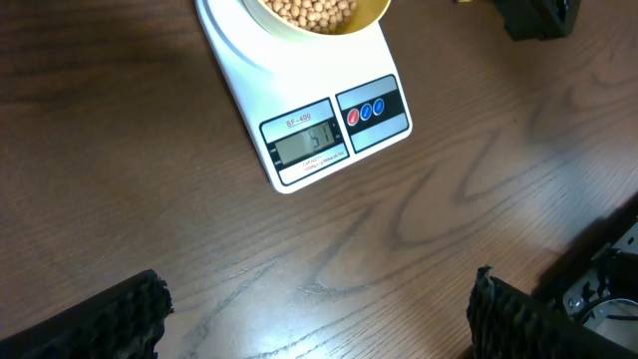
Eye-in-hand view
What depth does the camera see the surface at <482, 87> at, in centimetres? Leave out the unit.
37.8
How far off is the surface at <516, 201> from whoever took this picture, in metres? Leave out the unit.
0.391
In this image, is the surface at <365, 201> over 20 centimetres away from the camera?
yep
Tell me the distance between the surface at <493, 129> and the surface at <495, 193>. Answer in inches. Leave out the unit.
3.0
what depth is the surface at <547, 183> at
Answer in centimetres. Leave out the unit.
41.4
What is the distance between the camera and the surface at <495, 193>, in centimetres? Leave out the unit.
37.8
